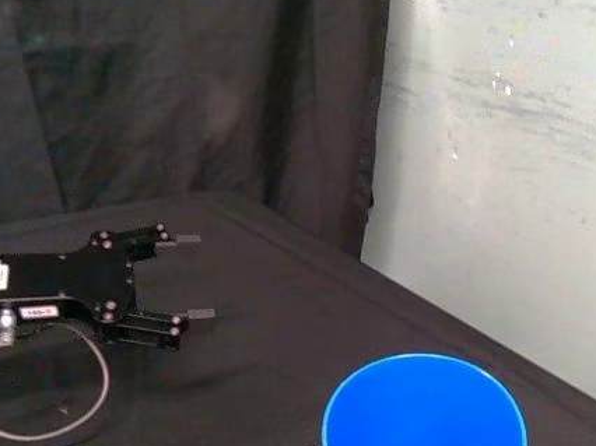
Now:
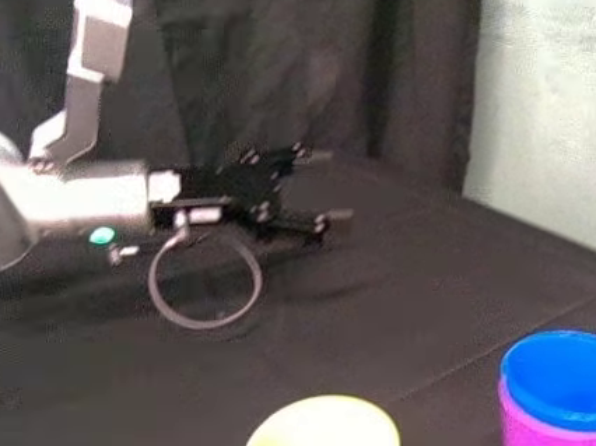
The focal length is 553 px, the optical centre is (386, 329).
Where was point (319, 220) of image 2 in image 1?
[176, 321]
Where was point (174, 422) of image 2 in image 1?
out of view
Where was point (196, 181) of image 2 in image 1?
[30, 271]
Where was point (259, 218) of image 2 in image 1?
[105, 318]
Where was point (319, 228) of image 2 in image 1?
[175, 331]
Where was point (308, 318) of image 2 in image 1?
[166, 416]
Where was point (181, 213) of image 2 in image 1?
[7, 311]
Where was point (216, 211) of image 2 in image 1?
[52, 308]
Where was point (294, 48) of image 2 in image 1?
[184, 86]
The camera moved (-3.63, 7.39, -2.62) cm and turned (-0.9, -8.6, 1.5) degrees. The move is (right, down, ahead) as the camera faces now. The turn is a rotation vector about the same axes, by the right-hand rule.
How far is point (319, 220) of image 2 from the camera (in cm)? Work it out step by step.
In image 1: (176, 321)
Lens distortion: small
Corrected for the turn = (176, 321) rotated by (0.9, 8.6, -1.5) degrees = (266, 317)
Disparity in y = 317 − 220 = 97 px
Pixels from centre = 317 − 329 = -12 px
Depth = (focal length × move down − pixels from centre × move ahead) ÷ disparity = (553 × 7.39 − (-12) × (-2.62)) ÷ 97 = (4086.67 − 31.44) ÷ 97 = 4055.23 ÷ 97 = 41.8 cm
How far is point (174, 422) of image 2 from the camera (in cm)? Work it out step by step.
In image 1: out of view, so can't triangulate
Depth ≈ 36.7 cm
